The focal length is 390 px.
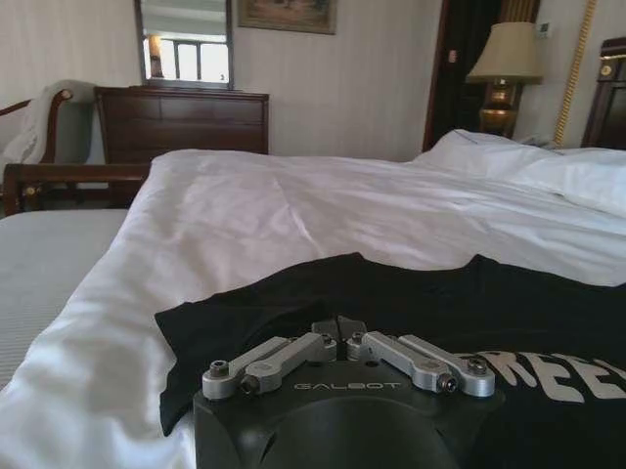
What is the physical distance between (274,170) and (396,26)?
2.87 metres

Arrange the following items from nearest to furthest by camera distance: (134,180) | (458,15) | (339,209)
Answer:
(339,209)
(134,180)
(458,15)

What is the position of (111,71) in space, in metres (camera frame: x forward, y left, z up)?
(2.897, 1.546, 1.273)

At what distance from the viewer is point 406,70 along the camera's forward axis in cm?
346.0

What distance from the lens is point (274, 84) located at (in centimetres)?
322.8

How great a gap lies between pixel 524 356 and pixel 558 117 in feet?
7.91

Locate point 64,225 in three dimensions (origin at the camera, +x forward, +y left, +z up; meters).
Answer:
(1.136, 0.745, 0.042)

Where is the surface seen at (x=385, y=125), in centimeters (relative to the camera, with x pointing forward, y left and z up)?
(357.7, -65.8, 106.0)

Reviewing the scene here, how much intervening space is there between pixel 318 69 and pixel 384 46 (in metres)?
0.63

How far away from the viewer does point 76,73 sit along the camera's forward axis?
2848 mm

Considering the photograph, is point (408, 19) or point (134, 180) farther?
point (408, 19)

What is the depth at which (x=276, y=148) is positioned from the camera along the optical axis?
340.3cm

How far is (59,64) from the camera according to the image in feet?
9.20

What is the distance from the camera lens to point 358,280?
432 mm

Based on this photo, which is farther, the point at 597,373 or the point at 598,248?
the point at 598,248

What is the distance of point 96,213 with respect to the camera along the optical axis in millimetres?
1277

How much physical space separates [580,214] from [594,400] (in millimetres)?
620

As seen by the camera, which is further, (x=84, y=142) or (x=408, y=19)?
(x=408, y=19)

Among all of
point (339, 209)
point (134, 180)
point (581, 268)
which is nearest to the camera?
point (581, 268)

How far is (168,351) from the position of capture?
311 mm

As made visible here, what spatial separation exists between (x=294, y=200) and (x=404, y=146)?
3.15m

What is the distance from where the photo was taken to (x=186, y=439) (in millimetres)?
233

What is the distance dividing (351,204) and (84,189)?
2918mm
